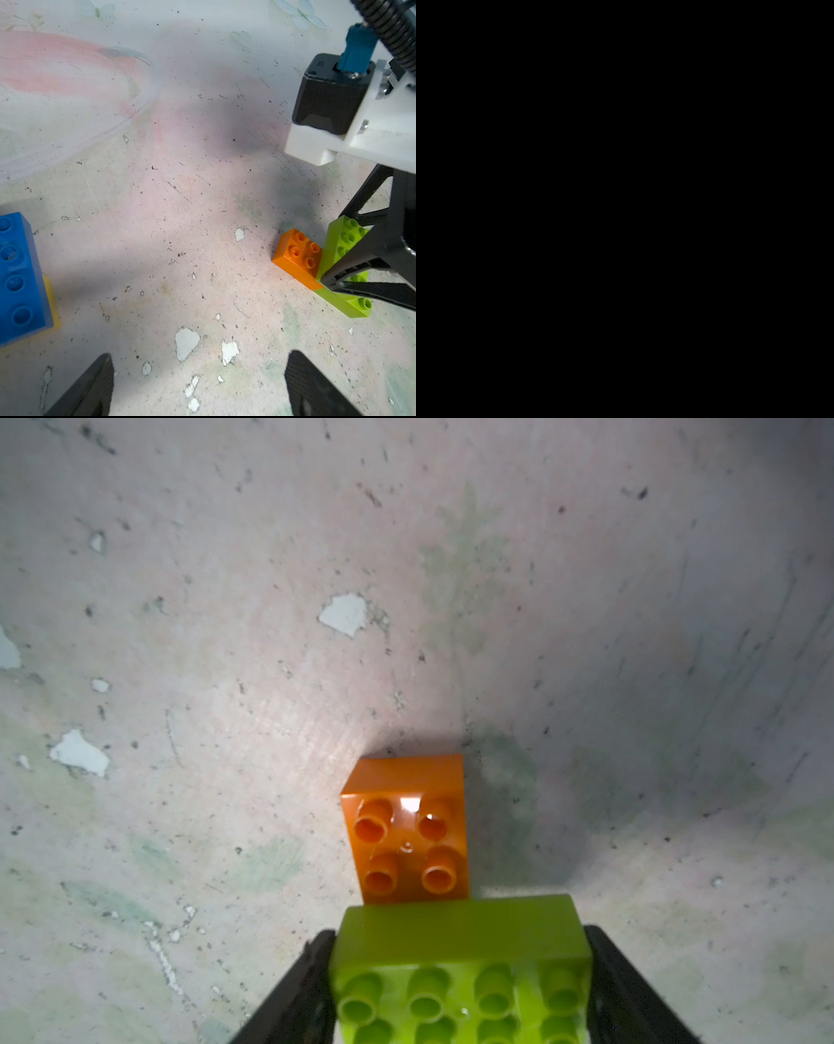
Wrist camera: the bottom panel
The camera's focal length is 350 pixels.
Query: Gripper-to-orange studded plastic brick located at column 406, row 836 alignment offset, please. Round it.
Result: 0.01 metres to the left, 0.03 metres up
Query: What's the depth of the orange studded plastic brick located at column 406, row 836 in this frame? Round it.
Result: about 0.09 metres
